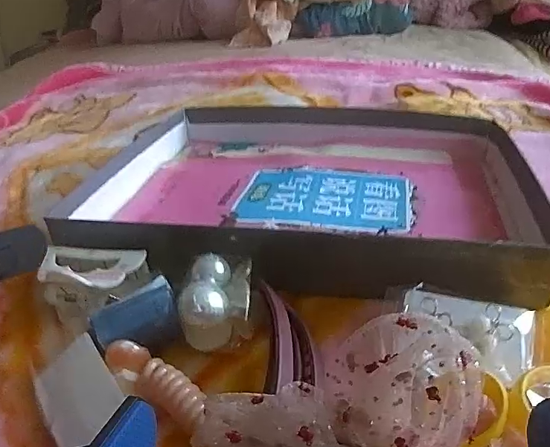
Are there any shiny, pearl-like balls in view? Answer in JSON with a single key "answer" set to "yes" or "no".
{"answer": "yes"}
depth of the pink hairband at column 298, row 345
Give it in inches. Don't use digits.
Seven inches.
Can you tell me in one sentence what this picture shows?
An open shallow box sits on a colourful patterned blanket, with hair accessories and other small items gathered in front of it.
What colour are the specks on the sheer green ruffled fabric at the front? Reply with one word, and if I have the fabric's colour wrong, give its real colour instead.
Pink
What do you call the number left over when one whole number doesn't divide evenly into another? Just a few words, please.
It's called the remainder.
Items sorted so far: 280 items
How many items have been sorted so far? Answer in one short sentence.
So far, 280 items have been sorted.
